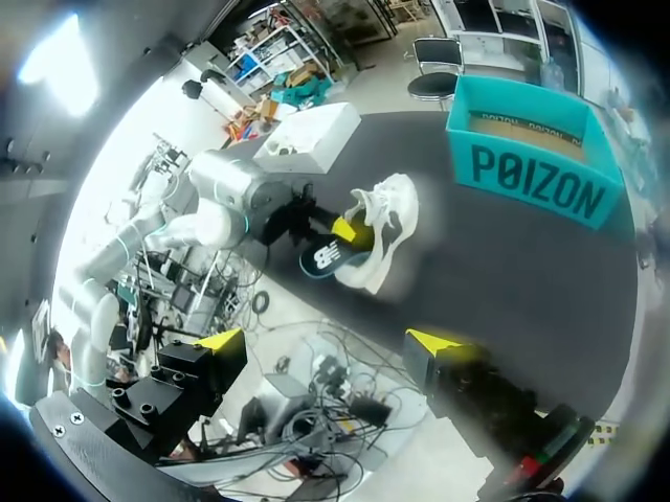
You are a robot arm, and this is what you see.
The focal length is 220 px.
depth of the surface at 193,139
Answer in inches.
141.4 in
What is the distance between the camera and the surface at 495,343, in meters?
0.281 m
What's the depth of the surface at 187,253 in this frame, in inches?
118.8 in
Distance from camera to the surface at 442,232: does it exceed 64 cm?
No
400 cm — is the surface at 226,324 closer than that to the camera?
Yes
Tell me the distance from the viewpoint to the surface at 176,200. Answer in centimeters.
197.8 cm
